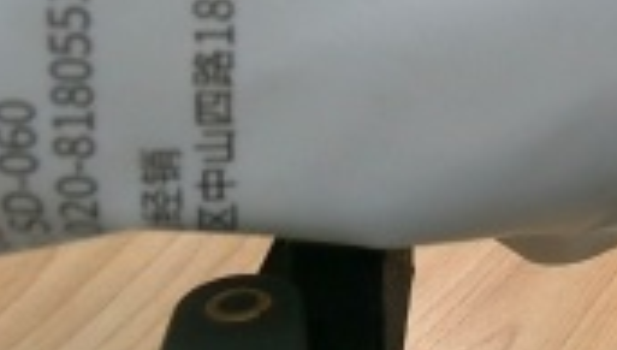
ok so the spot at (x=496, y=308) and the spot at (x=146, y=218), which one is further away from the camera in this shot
Ranking the spot at (x=496, y=308) and the spot at (x=146, y=218) by depth, the farther comes out as the spot at (x=496, y=308).
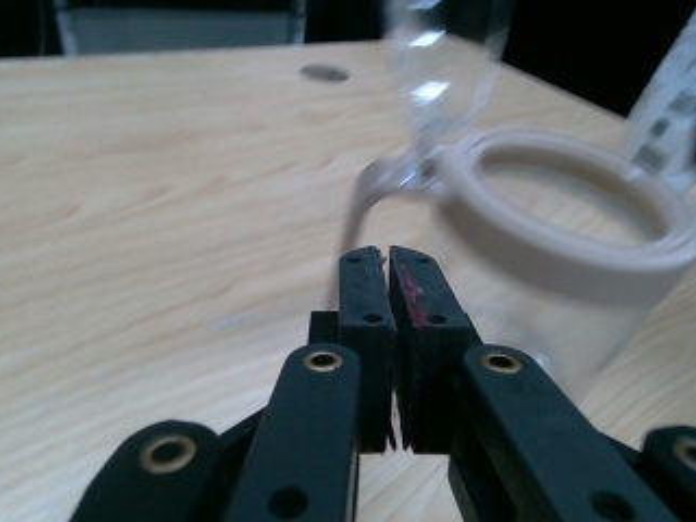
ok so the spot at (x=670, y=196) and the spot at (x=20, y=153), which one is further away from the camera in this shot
Ranking the spot at (x=670, y=196) and the spot at (x=20, y=153) by depth, the farther comes out as the spot at (x=20, y=153).
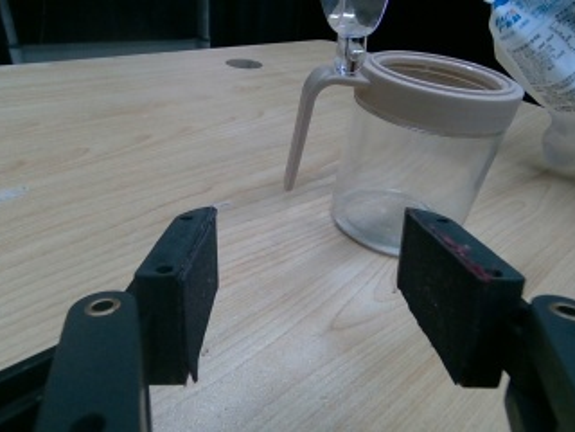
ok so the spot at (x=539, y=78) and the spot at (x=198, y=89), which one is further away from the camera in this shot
Ranking the spot at (x=539, y=78) and the spot at (x=198, y=89) by depth, the farther comes out as the spot at (x=198, y=89).
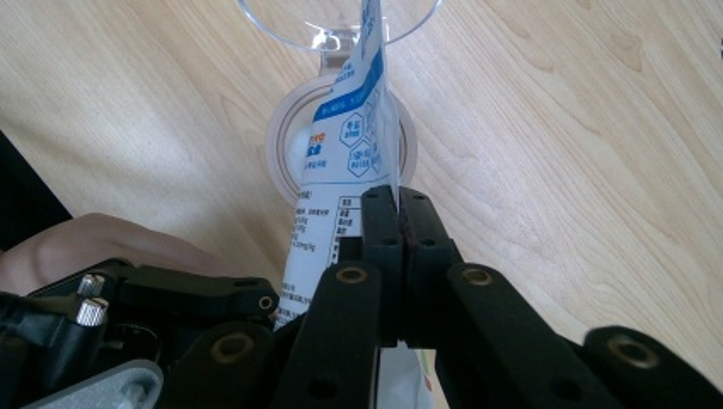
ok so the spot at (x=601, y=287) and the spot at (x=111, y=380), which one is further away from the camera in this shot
Ranking the spot at (x=601, y=287) and the spot at (x=111, y=380) by depth, the farther comes out as the spot at (x=601, y=287).
